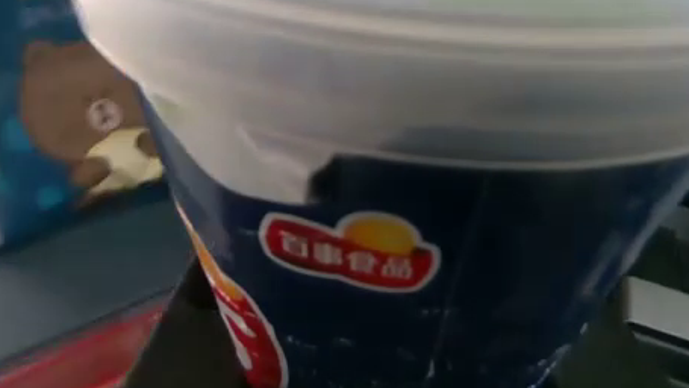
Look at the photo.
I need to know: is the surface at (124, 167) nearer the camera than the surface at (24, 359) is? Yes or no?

no

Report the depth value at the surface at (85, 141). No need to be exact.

roughly 30 centimetres

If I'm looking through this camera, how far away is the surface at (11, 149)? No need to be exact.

roughly 28 centimetres

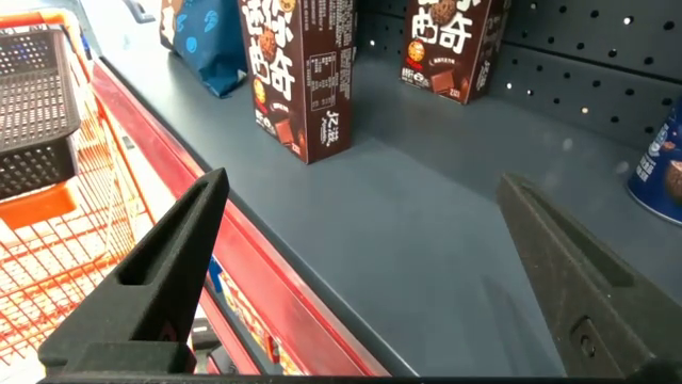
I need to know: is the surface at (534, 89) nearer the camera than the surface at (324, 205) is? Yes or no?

no

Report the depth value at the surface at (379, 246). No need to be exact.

roughly 20 centimetres

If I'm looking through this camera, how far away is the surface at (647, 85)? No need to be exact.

roughly 27 centimetres

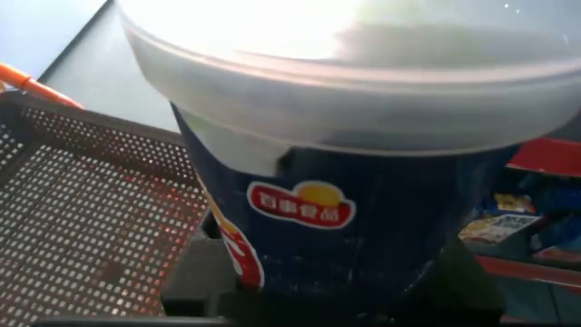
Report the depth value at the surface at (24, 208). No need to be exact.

roughly 39 centimetres

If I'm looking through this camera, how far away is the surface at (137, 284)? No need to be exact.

roughly 36 centimetres

